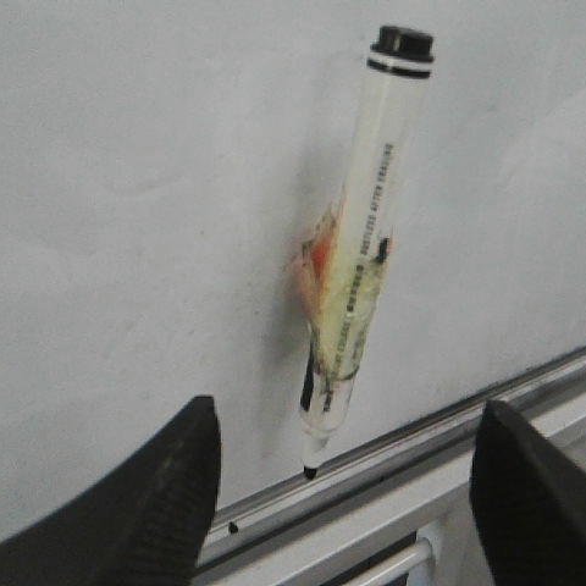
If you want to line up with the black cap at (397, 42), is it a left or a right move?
Right.
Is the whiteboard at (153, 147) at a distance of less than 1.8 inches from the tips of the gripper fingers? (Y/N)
N.
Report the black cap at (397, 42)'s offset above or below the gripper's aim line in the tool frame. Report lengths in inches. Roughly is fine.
Up: 3 inches.
